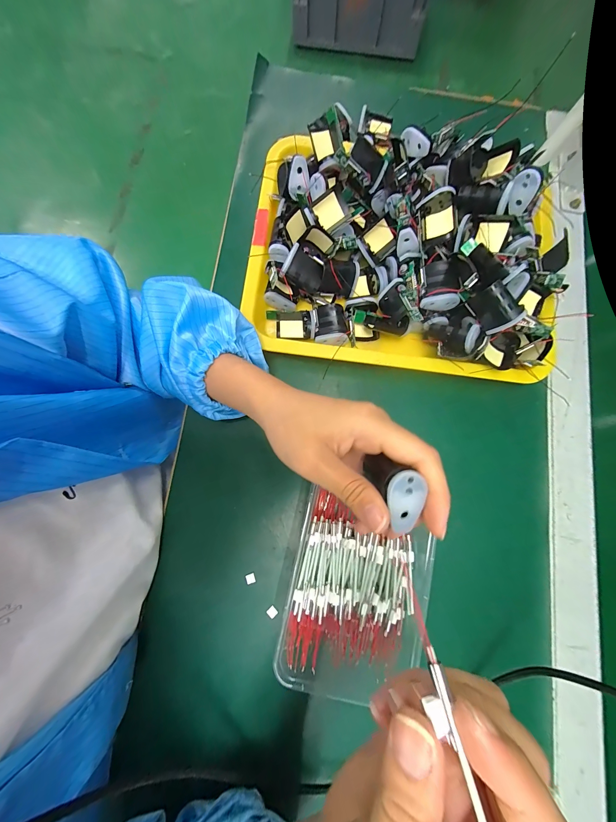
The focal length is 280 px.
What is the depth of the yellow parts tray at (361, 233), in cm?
29.6
